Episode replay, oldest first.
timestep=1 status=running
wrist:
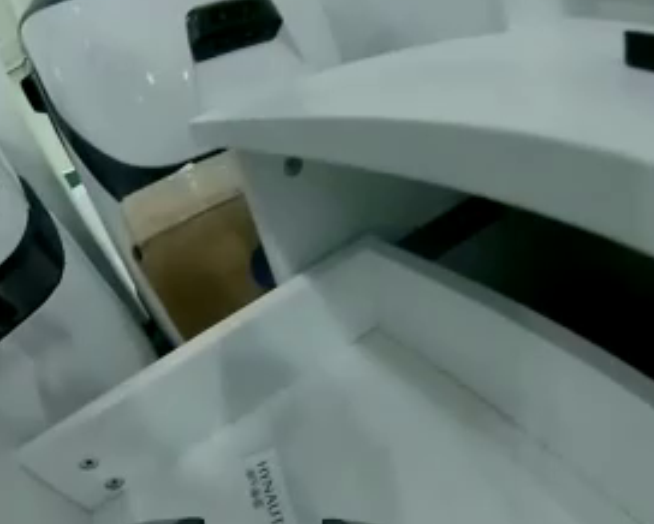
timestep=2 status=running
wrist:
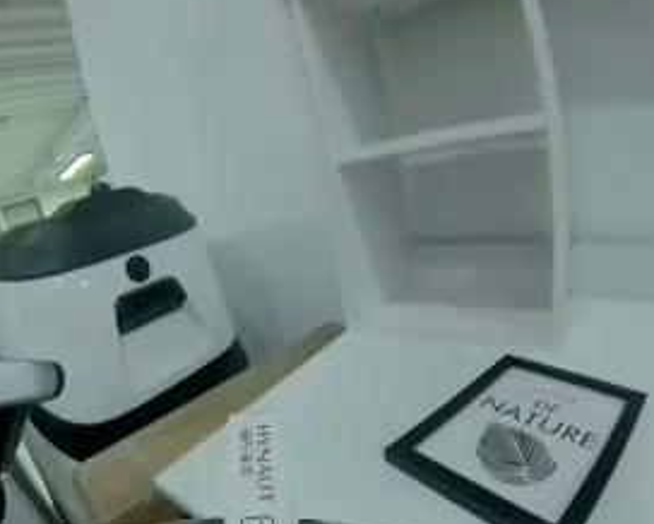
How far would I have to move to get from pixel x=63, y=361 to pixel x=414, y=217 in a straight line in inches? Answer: ~27.6 inches.
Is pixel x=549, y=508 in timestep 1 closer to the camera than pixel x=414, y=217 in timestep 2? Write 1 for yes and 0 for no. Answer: 1
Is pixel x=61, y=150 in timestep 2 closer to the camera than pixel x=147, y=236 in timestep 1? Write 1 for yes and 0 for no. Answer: 0
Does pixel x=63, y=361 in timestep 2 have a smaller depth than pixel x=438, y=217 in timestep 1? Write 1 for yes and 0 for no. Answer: 0
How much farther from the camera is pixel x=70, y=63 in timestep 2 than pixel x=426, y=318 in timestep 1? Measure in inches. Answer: 92.2 inches.
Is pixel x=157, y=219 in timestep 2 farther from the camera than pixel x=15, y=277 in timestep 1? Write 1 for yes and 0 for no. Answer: 1
